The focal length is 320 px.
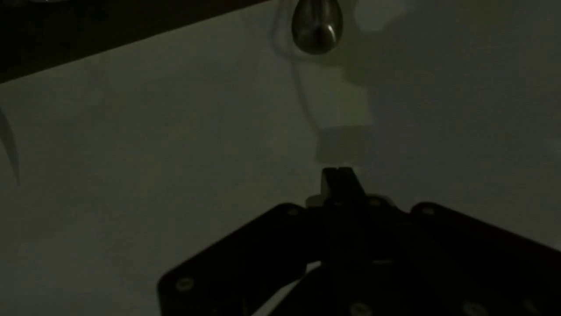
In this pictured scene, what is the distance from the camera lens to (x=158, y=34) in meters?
0.367

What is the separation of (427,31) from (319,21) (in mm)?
179

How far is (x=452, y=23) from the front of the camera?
289 mm

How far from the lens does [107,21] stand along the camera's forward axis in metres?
0.377

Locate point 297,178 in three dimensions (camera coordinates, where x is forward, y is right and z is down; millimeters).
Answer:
(320, 15, 20)

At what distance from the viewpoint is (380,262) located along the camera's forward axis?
99 mm

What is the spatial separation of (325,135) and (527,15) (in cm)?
19.8

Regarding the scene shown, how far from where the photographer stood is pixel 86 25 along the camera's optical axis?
0.383 m

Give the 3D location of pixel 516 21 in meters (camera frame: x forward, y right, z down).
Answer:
(0.276, 0.200, -0.118)

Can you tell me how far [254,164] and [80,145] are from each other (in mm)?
220

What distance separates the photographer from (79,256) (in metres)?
0.379

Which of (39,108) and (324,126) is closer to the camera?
(324,126)

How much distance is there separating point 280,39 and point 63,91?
27.9 centimetres

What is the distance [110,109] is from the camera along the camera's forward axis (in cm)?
37.8

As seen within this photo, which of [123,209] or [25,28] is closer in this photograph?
[123,209]

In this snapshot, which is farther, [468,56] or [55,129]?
[55,129]

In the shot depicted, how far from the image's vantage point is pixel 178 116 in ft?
1.164
